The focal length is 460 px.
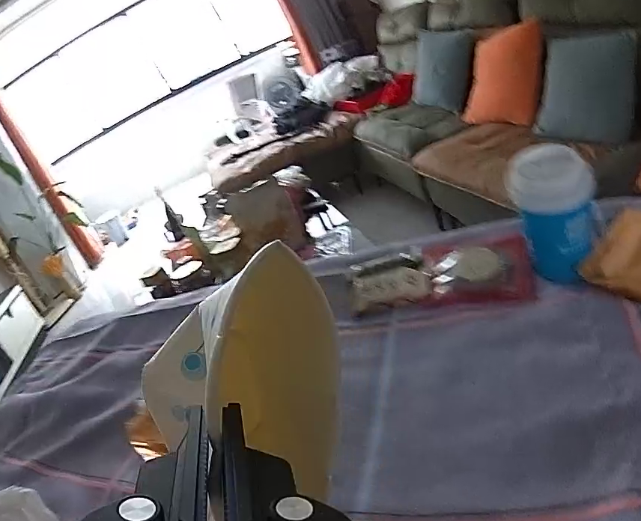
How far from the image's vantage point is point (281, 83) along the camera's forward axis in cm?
385.9

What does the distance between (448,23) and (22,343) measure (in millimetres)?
2899

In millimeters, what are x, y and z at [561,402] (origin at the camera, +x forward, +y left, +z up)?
(199, -124, -64)

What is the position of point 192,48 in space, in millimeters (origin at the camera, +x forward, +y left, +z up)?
(3776, 1065, 1960)

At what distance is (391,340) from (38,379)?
0.367 m

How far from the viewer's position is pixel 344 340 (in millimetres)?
304

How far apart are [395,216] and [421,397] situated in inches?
73.56

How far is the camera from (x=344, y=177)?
2.405 m

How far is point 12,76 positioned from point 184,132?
5.916 feet

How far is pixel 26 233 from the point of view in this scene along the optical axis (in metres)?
2.822

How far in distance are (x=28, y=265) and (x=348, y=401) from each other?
3.328 metres

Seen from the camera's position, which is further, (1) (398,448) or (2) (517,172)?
(2) (517,172)

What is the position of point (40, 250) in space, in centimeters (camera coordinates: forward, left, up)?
(288.9, 199.5, 10.6)

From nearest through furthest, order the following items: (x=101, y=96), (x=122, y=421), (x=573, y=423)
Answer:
(x=573, y=423) < (x=122, y=421) < (x=101, y=96)

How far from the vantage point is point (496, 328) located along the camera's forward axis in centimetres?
26.0

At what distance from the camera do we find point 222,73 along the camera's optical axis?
394.9 cm

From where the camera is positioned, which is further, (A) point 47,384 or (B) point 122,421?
(A) point 47,384

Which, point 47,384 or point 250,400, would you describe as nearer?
point 250,400

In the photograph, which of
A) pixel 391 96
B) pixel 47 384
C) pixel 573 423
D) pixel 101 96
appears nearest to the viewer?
pixel 573 423

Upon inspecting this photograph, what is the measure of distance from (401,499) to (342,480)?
3.4 cm

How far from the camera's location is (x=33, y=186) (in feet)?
9.693

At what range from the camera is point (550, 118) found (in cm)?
126.3

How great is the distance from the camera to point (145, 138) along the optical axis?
4.012 m
